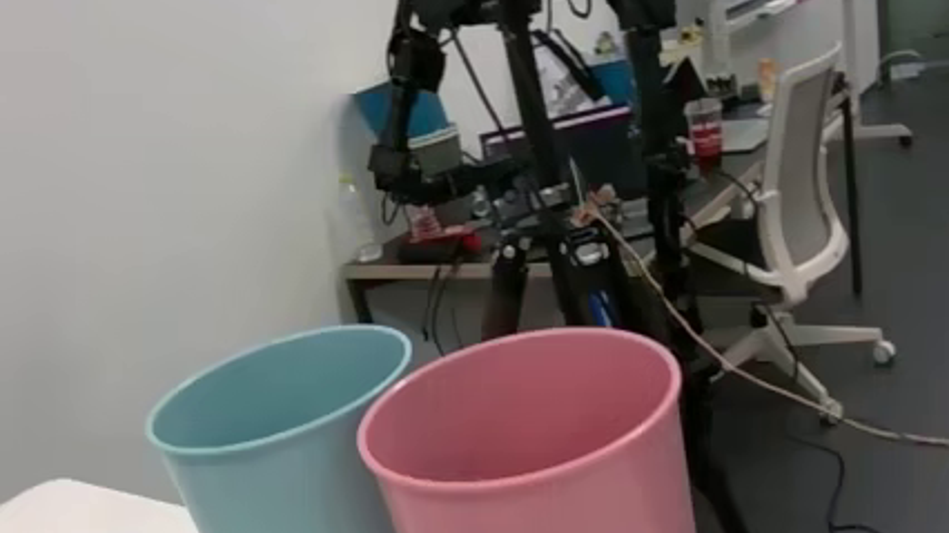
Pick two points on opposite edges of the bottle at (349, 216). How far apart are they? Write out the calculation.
True size ≈ 18.8 cm
Opposite edges: (338, 185), (365, 261)
Size in the image = √((365 - 338)² + (261 - 185)²) = 81 px
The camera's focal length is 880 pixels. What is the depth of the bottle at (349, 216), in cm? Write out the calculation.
Distance = focal length × true size / size in the image = 880 × 18.8 / 81 = 204.2 cm
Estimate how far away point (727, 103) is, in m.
2.756
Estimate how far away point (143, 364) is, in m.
1.692
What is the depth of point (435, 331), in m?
2.345
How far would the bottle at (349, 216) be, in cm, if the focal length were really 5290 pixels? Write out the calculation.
Distance = focal length × true size / size in the image = 5290 × 18.8 / 81 = 1227.8 cm
